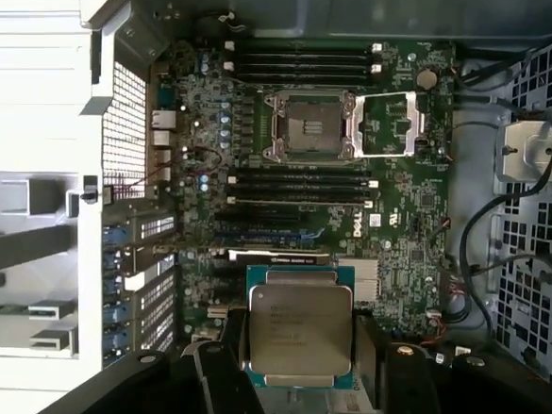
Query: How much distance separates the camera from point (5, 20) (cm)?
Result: Point (5, 20) sits about 41.9 centimetres away.
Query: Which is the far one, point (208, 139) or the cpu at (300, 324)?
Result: Point (208, 139) is further away.
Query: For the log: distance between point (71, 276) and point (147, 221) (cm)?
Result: It comes to 17.9 centimetres.
